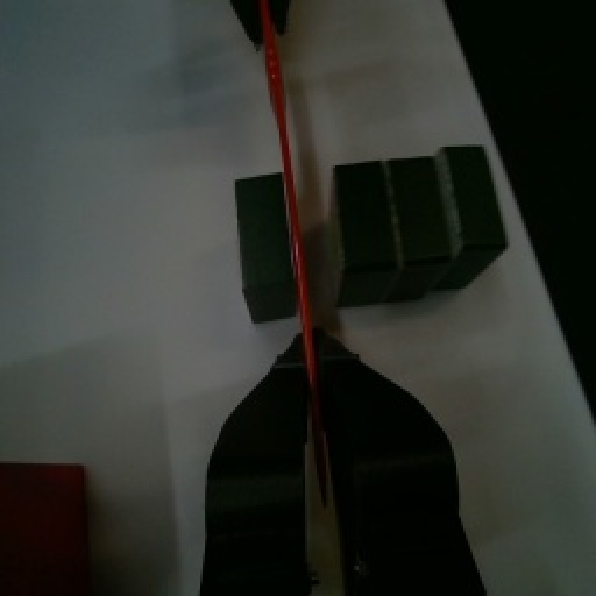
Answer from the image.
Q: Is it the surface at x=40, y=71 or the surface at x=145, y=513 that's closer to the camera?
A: Looks like the surface at x=145, y=513.
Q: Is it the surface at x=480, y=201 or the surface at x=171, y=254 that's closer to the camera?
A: Looks like the surface at x=480, y=201.
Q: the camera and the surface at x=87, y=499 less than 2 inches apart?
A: No.
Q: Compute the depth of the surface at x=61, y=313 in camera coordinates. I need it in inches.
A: Looks like 6.4 inches.
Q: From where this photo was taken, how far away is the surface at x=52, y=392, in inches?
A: The depth is 6.0 inches.
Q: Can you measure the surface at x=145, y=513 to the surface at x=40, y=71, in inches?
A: Just about 7.2 inches.
